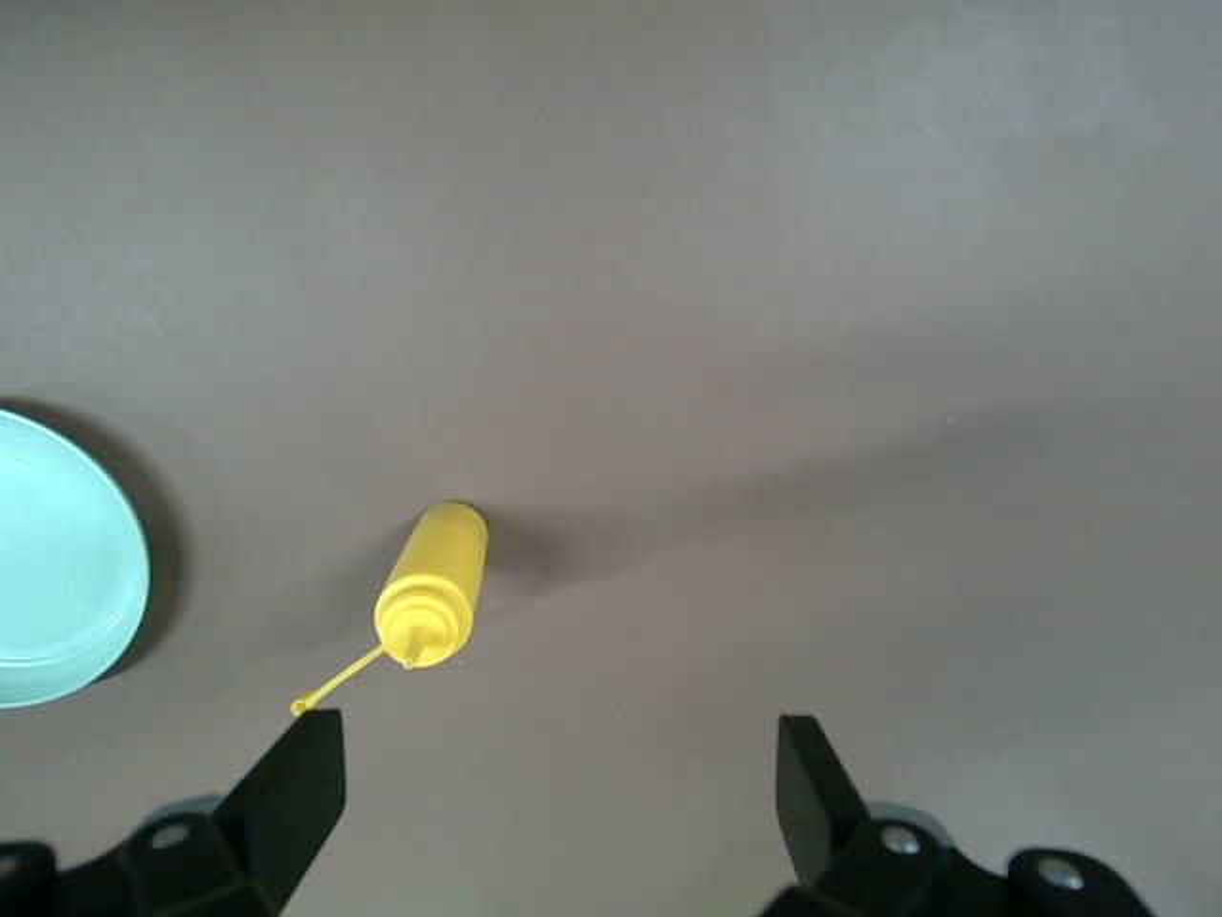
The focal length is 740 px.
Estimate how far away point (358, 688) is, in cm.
51.6
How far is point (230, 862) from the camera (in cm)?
10.4
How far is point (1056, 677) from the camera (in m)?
0.56
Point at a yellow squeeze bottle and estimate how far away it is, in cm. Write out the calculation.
Position in the image: (430, 593)
Endpoints: (374, 605), (448, 656)
Size in the image = √((448 − 374)² + (656 − 605)²) = 90 px
True size ≈ 4.5 cm
Depth = focal length × true size / size in the image = 740 × 4.5 / 90 = 37.0 cm
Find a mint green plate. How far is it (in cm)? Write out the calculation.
Position in the image: (73, 553)
Endpoints: (74, 446), (74, 690)
Size in the image = 690 − 446 = 244 px
True size ≈ 16.1 cm
Depth = focal length × true size / size in the image = 740 × 16.1 / 244 = 48.8 cm
